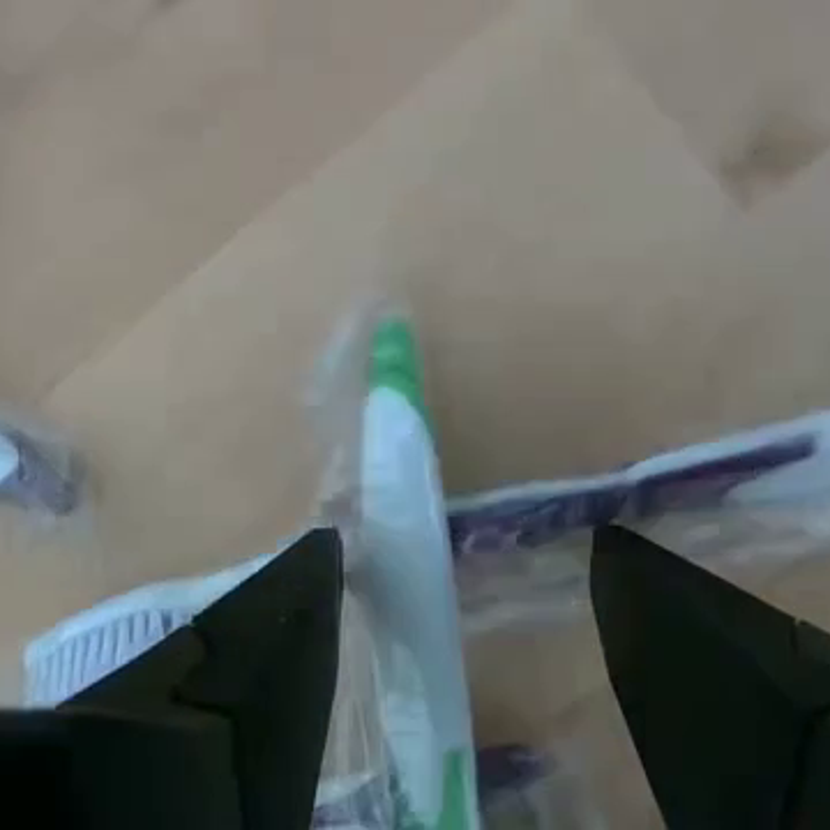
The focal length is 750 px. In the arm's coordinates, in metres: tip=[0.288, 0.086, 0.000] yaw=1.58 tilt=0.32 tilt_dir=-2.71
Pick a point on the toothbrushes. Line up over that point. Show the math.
Toothbrushes: pixel (400, 554)
Going straight down, the gripper lands at: (462, 552)
Offset right in the picture: about -0.009 m
Offset up in the picture: about 0.001 m
Picture right, in the arm's axes = (cos(yaw), sin(yaw)) = (cos(1.58), sin(1.58)) = (-0.009, 1.000)
Picture up, in the arm's axes = (-sin(yaw), cos(yaw)) = (-1.000, -0.009)
Move = offset right * picture right + offset up * picture up = -0.009 * (-0.009, 1.000) + 0.001 * (-1.000, -0.009) = (-0.001, -0.009) m
Goal = tip + move = (0.288, 0.086) + (-0.001, -0.009) = (0.287, 0.077) m
Distance to move = sqrt((-0.001)^2 + (-0.009)^2) = 0.009 m
Lined up before the move (within 0.02 m)? 0.009 < 0.02, so yes
